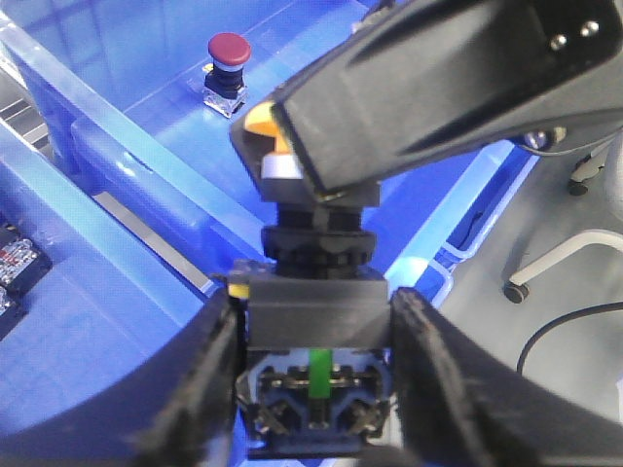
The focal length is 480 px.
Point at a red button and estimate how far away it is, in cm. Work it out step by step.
Pixel: (228, 48)
Edges: (208, 49), (250, 49)
Apparent span = 250 - 208 = 42 px
Real span ≈ 3.7 cm
Distance = focal length * real span / apparent span = 480 * 3.7 / 42 = 42.3 cm
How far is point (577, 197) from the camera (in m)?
1.686
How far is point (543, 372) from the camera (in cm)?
137.1
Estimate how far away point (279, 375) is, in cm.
10.9
